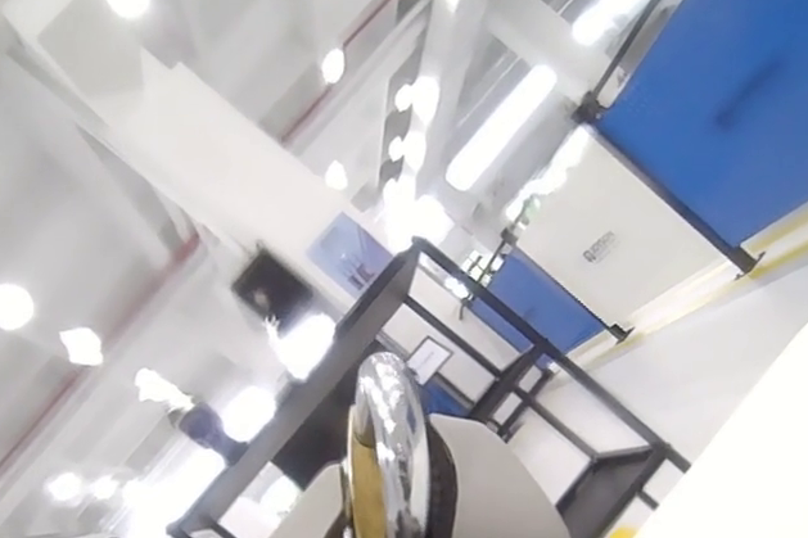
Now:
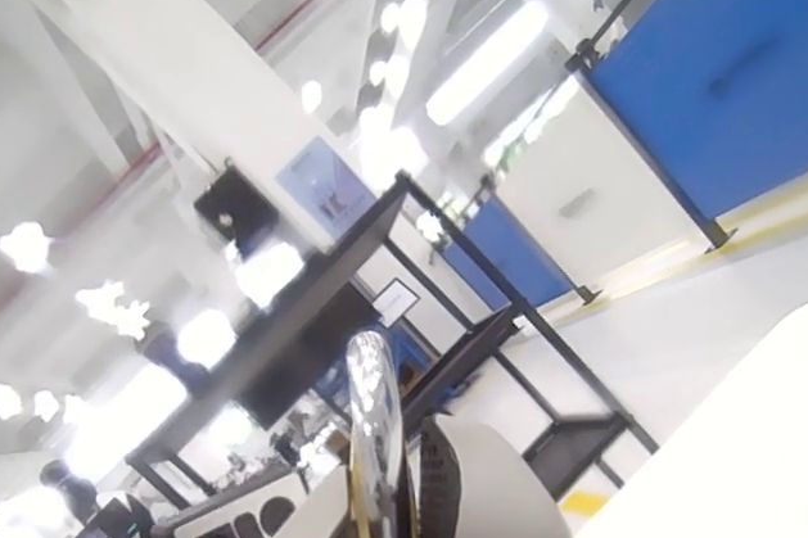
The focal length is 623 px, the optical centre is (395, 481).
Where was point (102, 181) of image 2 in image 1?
[148, 275]
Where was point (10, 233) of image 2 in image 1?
[65, 330]
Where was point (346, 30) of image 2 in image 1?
[363, 113]
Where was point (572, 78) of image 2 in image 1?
[580, 130]
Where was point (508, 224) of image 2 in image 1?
[533, 273]
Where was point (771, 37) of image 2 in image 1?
[773, 64]
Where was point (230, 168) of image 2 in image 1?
[262, 251]
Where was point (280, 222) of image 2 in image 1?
[314, 296]
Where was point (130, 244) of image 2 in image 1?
[175, 331]
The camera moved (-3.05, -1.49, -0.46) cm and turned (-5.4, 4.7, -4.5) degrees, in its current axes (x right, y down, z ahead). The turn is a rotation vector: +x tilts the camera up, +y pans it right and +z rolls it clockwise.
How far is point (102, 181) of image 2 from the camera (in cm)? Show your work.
In image 1: (148, 275)
Lens distortion: small
Corrected for the turn = (148, 275) rotated by (5.4, -4.7, 4.5) degrees = (97, 176)
Shift in x = 97 − 102 = -5 px, too small to triangulate
Depth ≈ 468.2 cm
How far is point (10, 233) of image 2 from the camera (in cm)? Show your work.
In image 1: (65, 330)
Lens distortion: too large to triangulate
Depth ≈ 433.3 cm
